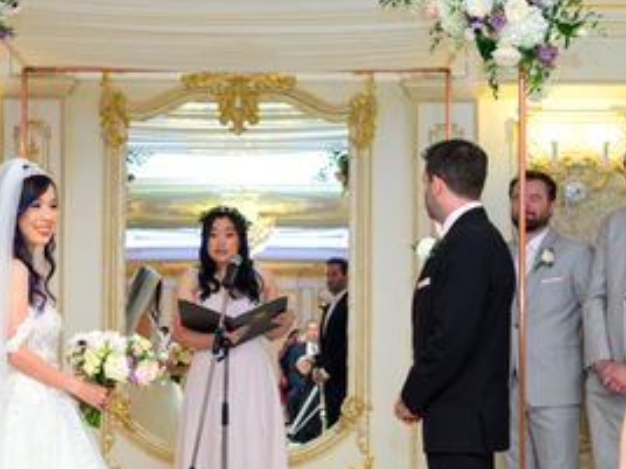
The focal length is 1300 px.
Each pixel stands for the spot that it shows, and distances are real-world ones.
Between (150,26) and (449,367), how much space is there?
202 centimetres

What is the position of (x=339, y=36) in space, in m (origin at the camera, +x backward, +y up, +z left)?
(-5.52, 0.83, -0.11)

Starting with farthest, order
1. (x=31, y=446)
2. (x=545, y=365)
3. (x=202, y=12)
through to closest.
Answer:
(x=545, y=365) > (x=202, y=12) > (x=31, y=446)

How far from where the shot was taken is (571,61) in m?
6.94

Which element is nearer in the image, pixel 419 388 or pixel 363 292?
pixel 419 388

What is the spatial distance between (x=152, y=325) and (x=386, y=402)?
1.35 m

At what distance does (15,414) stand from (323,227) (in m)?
3.20

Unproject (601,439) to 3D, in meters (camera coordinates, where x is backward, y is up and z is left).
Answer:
(-6.12, -0.96, -1.35)

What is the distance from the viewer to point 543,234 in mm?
6372

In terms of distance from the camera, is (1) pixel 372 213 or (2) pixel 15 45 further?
(1) pixel 372 213

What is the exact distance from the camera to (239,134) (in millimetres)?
7209

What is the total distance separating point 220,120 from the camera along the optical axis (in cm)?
722

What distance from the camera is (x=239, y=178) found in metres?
7.17

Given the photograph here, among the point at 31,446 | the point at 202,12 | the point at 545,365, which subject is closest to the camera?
the point at 31,446

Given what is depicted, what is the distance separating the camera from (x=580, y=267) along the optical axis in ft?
20.7

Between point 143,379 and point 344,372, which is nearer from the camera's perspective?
point 143,379

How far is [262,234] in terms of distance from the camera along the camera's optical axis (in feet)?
23.3

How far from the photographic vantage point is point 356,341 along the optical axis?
23.4 feet

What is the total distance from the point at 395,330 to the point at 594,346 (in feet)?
4.58

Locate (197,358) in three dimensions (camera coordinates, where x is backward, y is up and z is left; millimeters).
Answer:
(-6099, -585, 546)

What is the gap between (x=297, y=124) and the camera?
7247 mm

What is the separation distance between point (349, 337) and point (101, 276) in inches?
55.3

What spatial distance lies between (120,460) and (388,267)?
183cm
